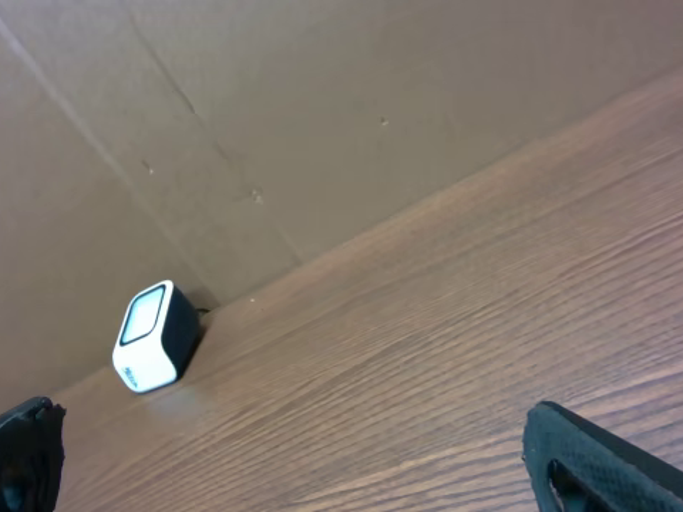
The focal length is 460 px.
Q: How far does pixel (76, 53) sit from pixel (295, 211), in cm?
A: 33.4 centimetres.
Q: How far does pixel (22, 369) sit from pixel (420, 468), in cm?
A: 80.4 centimetres.
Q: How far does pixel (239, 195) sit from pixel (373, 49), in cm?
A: 25.0 centimetres.
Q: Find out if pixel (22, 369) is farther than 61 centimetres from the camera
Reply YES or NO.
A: YES.
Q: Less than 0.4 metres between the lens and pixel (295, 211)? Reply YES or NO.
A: NO.
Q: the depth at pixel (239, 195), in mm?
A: 620 millimetres.
